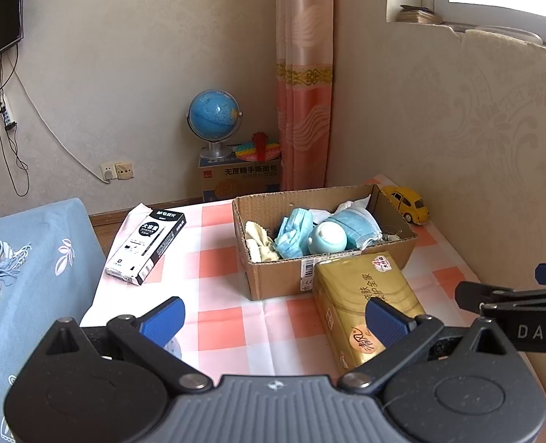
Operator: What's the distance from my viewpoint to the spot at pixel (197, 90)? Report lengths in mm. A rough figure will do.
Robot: 1085mm
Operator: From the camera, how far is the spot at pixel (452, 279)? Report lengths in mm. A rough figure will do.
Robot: 347mm
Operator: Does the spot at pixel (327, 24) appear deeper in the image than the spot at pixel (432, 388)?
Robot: yes
